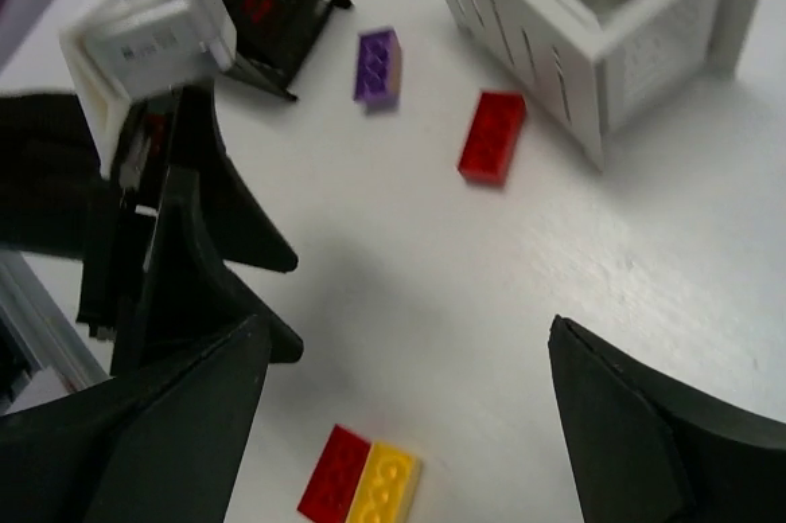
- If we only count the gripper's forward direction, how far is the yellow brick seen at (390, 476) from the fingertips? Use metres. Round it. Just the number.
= 0.03
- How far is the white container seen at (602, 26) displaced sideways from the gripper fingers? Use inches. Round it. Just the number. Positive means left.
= -3
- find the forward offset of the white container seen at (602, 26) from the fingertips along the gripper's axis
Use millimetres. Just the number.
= 164
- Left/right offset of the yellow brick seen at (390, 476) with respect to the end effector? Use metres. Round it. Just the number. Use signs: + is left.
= 0.02
